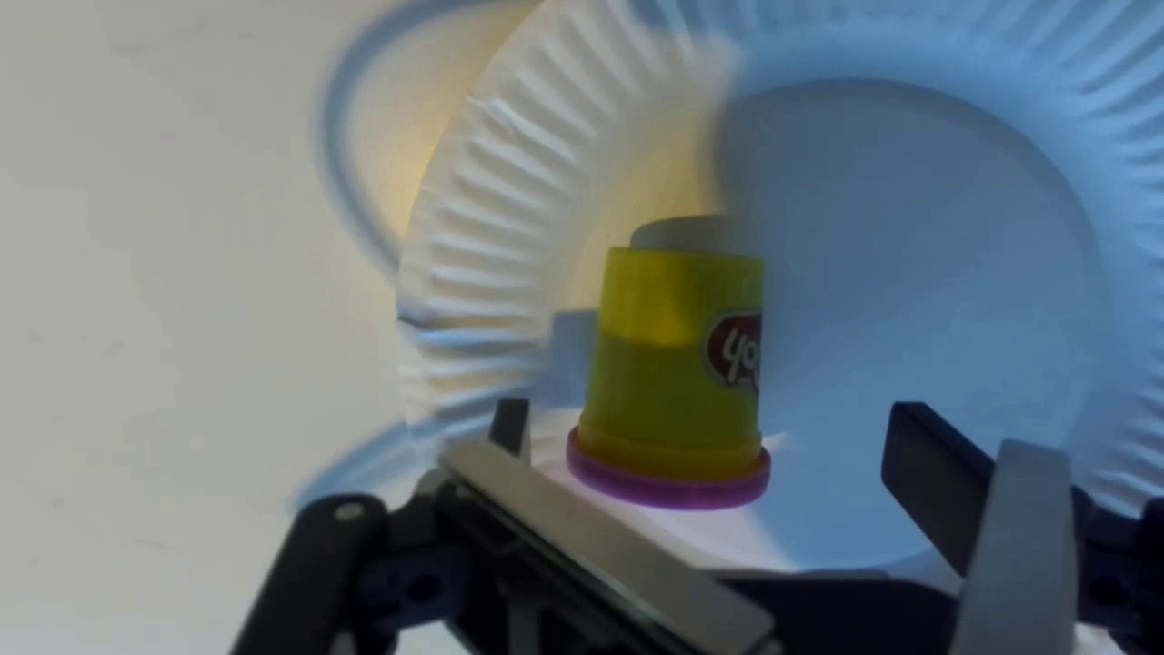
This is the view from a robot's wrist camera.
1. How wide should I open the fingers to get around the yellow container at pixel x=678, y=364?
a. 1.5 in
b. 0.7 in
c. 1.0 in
a
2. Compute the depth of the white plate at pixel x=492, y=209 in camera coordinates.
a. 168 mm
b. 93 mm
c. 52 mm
a
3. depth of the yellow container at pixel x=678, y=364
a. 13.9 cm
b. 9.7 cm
a
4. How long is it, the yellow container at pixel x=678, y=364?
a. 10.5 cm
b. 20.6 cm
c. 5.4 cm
c
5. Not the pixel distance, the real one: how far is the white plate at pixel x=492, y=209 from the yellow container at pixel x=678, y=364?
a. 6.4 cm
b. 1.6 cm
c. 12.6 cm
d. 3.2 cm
a
